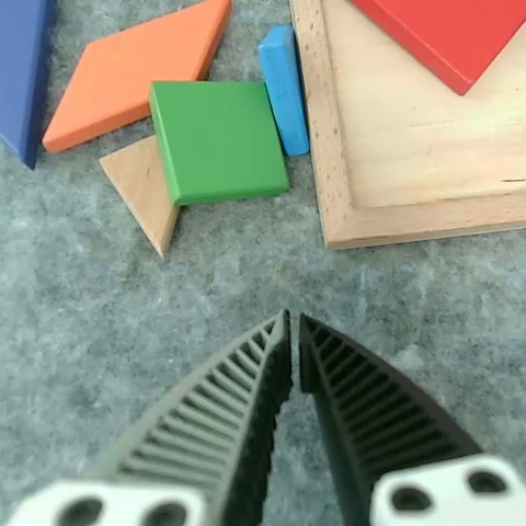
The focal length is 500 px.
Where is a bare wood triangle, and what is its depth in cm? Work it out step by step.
Location: (146, 193)
Edge pixels: (126, 147), (169, 243)
Apparent size = √((169 - 126)² + (243 - 147)²) = 105 px
Actual size ≈ 3.3 cm
Distance = focal length × actual size / apparent size = 500 × 3.3 / 105 = 15.7 cm
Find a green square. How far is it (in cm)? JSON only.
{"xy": [216, 141], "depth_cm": 15.1}
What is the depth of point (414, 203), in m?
0.162
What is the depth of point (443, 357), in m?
0.158
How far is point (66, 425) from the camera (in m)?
0.144
